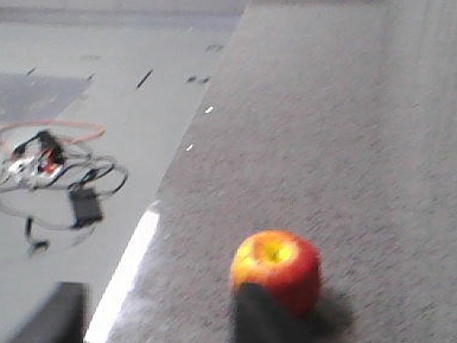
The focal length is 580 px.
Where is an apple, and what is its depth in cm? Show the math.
Pixel: (278, 260)
Endpoints: (236, 251), (319, 285)
Size in pixels = √((319 − 236)² + (285 − 251)²) = 90 px
Real size ≈ 6.9 cm
Distance from the camera = focal length × real size ÷ size in pixels = 580 × 6.9 ÷ 90 = 44.5 cm
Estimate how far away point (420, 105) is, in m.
0.832
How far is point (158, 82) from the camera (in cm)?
321.0
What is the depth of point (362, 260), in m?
0.544
